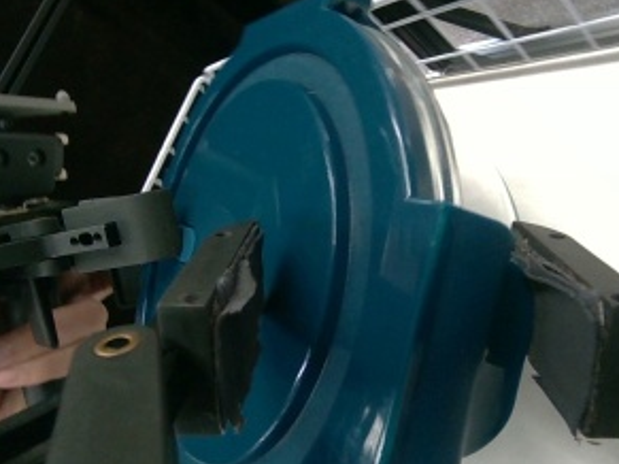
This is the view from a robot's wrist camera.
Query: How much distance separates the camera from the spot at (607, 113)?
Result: 14.4 cm
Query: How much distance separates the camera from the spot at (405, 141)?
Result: 7.6 cm
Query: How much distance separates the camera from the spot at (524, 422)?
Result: 12.8 cm
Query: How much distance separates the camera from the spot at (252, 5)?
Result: 129.7 cm
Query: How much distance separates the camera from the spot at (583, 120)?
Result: 15.0 cm
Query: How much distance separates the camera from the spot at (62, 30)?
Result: 103.5 cm
